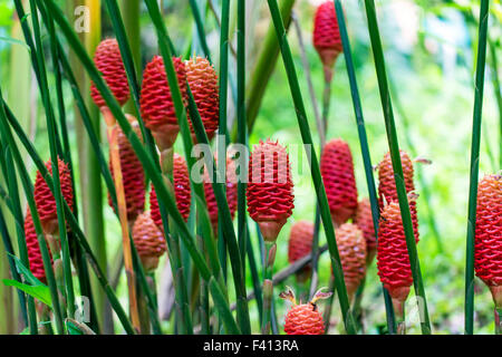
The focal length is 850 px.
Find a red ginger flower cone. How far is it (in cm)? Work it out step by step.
Pixel: (394, 252)
Edges: (393, 201), (399, 302)
Size in pixels = √((399 - 393)² + (302 - 201)²) = 101 px
Real size ≈ 10.3 cm
Depth = focal length · real size / size in pixels = 850 · 10.3 / 101 = 86.7 cm
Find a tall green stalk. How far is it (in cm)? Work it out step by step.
Pixel: (67, 212)
Edges: (0, 100), (129, 333)
Size in pixels = √((129 - 0)² + (333 - 100)²) = 266 px
Real size ≈ 27.3 cm
Depth = focal length · real size / size in pixels = 850 · 27.3 / 266 = 87.2 cm
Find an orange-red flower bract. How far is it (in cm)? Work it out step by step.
Pixel: (270, 187)
Edges: (269, 140), (271, 240)
Size in pixels = √((271 - 269)² + (240 - 140)²) = 100 px
Real size ≈ 9.5 cm
Depth = focal length · real size / size in pixels = 850 · 9.5 / 100 = 80.8 cm
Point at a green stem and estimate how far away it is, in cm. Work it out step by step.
Pixel: (268, 287)
Edges: (264, 334), (270, 242)
Size in pixels = √((270 - 264)² + (334 - 242)²) = 92 px
Real size ≈ 9.0 cm
Depth = focal length · real size / size in pixels = 850 · 9.0 / 92 = 83.2 cm
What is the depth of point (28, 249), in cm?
94.3
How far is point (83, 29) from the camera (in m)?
1.100
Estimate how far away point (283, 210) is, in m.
0.807
